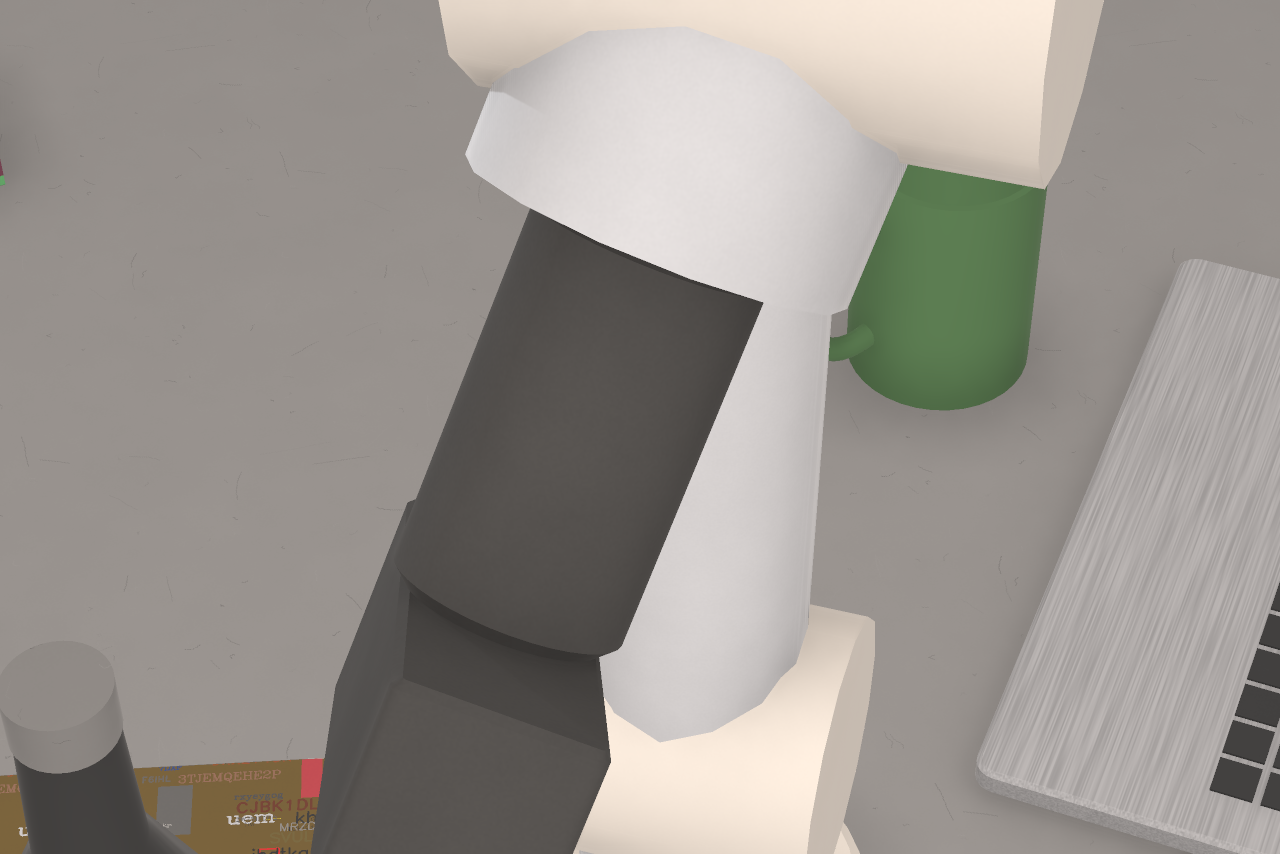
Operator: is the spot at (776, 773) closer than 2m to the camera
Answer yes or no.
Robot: Yes
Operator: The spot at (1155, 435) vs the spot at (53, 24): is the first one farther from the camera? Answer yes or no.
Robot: No
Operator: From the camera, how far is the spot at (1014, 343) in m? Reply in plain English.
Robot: Approximately 1.25m.
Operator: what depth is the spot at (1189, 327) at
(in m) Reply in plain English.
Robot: I'd say 1.28m.
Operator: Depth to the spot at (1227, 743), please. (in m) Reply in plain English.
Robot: The spot at (1227, 743) sits about 1.12m away.
